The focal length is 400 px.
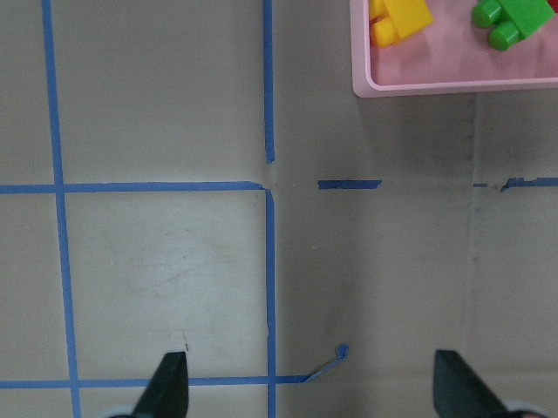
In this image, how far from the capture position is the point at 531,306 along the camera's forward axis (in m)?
0.497

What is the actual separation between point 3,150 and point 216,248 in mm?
270

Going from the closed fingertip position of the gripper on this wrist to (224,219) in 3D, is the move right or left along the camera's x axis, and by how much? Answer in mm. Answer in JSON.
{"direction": "left", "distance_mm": 81}

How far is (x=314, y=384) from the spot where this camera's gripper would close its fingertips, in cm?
38.2

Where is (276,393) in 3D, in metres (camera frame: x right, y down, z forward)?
(-0.008, 0.232, 0.505)

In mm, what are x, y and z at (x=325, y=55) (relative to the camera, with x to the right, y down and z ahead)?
(48, -173, 456)

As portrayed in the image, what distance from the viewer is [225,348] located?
49.7 cm

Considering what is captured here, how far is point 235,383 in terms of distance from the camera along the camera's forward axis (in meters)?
0.503

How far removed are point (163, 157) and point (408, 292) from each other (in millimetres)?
334

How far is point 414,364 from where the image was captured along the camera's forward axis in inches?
19.84

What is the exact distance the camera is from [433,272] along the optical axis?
19.28 inches

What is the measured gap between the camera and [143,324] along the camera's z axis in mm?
491

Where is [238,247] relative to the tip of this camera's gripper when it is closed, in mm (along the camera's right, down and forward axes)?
(-65, -11, 321)

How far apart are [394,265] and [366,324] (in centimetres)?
8.1

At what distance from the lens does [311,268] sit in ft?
1.596

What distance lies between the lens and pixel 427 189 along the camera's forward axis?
47.7 centimetres

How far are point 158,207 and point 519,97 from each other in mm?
439

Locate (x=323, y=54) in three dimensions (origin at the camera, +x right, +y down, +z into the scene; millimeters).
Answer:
(46, -174, 456)

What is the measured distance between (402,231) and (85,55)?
41.6 centimetres

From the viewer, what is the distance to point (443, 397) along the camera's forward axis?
13.7 cm

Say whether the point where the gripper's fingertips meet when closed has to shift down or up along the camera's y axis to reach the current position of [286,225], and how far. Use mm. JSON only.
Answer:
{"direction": "up", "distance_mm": 37}

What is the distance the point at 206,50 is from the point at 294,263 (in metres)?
0.265
